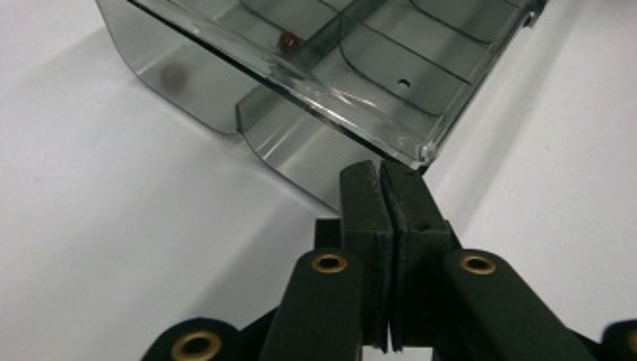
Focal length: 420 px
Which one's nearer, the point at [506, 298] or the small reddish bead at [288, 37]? point at [506, 298]
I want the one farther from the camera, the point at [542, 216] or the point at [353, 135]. point at [542, 216]
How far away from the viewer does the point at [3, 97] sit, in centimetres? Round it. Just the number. 16
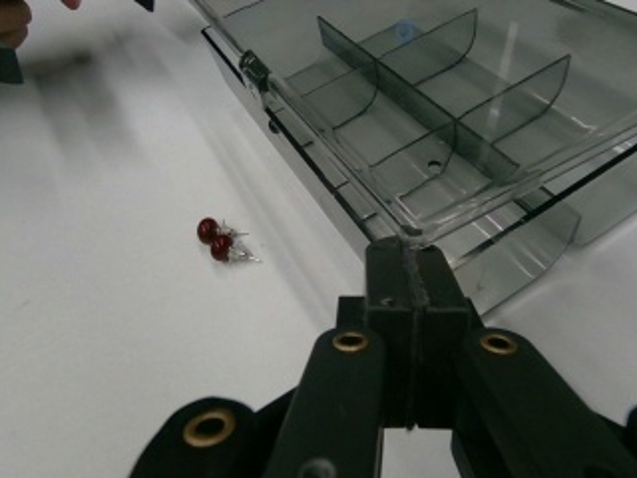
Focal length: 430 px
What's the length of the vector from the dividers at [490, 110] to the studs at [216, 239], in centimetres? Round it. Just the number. 13
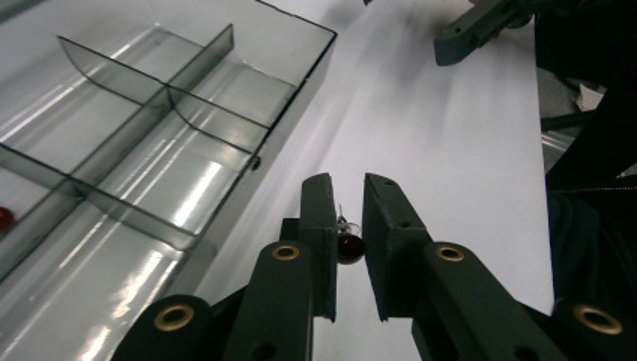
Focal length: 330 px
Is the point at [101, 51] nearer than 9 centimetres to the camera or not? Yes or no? No.
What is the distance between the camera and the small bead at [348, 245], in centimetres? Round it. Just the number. 9
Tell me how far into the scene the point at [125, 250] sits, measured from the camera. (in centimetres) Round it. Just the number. 14
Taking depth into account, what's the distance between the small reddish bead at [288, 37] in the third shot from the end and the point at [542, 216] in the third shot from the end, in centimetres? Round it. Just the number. 13
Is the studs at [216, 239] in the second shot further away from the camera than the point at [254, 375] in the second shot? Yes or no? Yes.
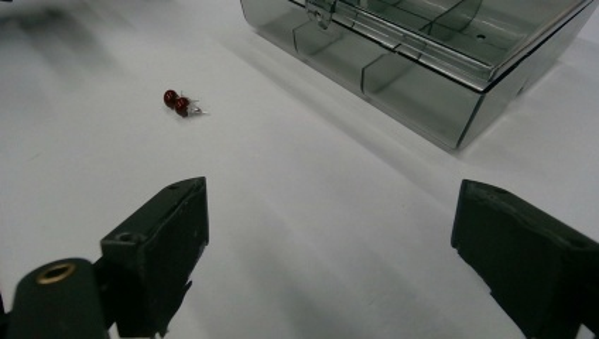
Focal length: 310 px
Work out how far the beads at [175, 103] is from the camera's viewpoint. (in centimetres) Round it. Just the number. 19
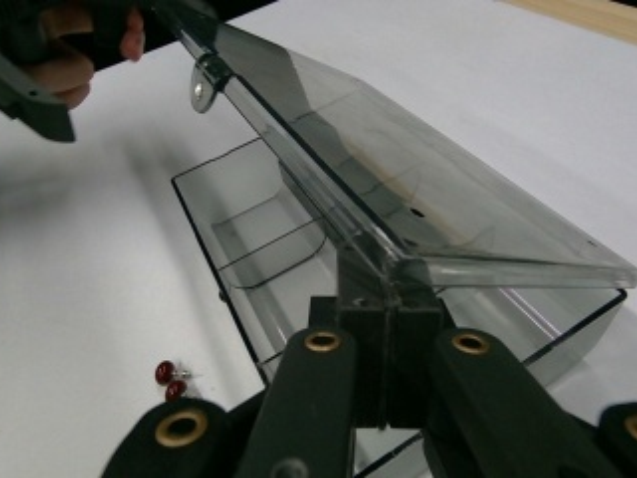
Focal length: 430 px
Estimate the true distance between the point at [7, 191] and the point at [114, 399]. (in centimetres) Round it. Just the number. 24
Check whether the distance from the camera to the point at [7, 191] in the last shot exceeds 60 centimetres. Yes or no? No.
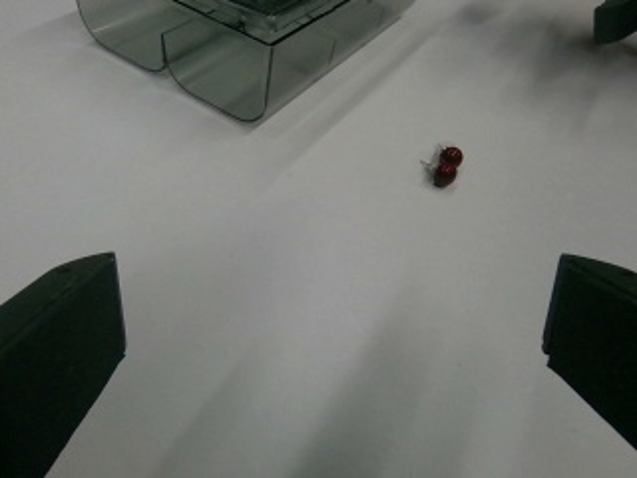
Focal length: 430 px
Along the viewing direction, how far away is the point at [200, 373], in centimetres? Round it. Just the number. 14
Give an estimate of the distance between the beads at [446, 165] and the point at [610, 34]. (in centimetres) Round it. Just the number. 18
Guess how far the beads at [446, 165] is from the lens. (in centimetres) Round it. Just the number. 21
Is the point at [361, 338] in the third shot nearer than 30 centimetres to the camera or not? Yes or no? Yes.
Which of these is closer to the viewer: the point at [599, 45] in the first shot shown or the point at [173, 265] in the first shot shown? point at [173, 265] in the first shot shown
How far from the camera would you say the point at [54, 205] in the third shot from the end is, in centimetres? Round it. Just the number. 16
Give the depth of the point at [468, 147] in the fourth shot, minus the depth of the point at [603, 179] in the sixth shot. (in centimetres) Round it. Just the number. -8
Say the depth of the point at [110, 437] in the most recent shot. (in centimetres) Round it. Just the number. 12
